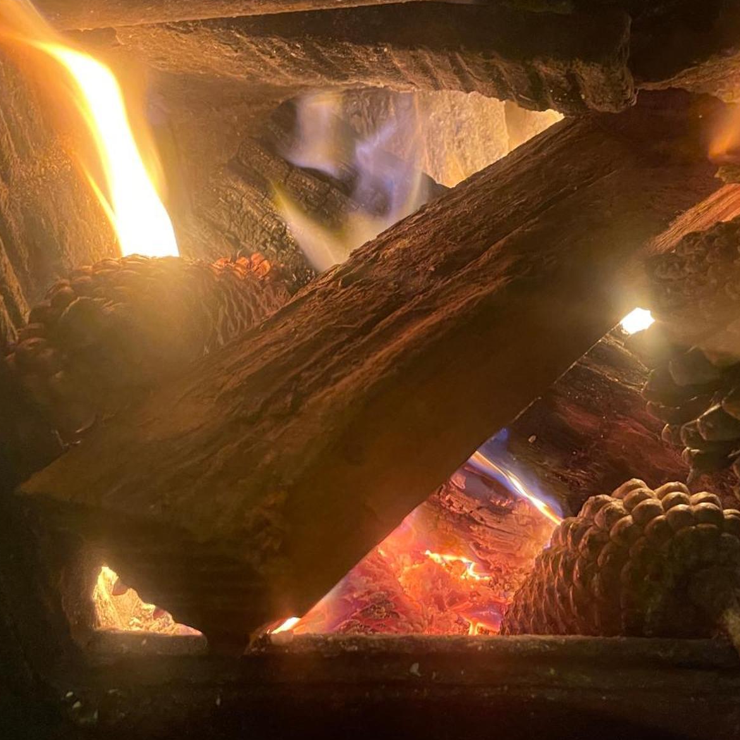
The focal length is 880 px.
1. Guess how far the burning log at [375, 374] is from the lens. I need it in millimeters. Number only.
310
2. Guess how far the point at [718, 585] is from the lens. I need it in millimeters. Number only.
334
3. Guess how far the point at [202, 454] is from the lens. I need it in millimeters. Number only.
292
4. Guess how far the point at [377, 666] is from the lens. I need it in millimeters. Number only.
335
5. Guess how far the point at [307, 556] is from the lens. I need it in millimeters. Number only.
280
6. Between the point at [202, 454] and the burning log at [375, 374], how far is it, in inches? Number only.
2.6
